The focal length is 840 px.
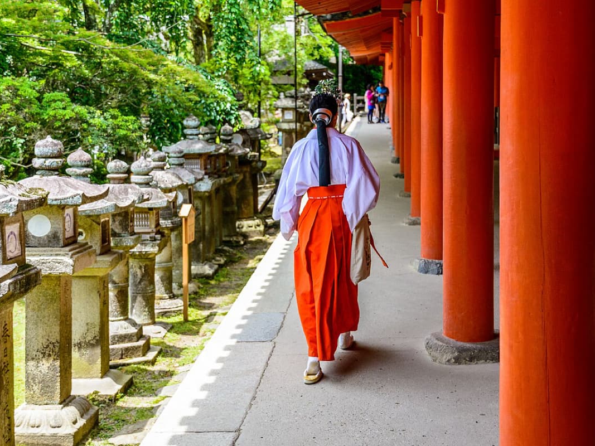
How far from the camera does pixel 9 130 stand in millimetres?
9587

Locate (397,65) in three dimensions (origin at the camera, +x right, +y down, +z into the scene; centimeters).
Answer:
(219, -346, 1833)

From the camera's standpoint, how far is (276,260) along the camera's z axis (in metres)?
9.20

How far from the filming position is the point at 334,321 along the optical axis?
5065mm

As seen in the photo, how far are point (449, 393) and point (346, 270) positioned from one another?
0.96 metres

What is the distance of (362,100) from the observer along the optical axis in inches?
1701

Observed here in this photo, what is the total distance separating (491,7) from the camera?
5.33m

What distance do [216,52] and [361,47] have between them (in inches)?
572

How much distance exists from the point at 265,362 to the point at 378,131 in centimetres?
2437

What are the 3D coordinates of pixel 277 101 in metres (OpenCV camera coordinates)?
(-0.45, -2.83, 19.38)

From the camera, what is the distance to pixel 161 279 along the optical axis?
974cm

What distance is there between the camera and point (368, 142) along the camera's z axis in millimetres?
24177

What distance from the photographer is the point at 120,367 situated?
7.13 metres

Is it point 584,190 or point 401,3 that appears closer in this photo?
point 584,190

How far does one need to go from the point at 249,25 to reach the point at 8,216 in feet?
41.7

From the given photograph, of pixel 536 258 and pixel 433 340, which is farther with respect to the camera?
pixel 433 340

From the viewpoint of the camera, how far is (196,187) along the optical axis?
37.3 ft

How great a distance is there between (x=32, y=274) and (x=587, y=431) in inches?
113

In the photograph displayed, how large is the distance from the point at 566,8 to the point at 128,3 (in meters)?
10.6

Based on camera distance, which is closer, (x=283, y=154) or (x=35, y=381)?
(x=35, y=381)

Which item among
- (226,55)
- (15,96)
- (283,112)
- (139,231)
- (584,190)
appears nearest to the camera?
(584,190)

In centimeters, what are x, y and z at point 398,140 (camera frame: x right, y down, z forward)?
(224, -184, 1854)

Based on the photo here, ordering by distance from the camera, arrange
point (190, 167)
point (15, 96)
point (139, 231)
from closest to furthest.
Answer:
point (139, 231) < point (15, 96) < point (190, 167)
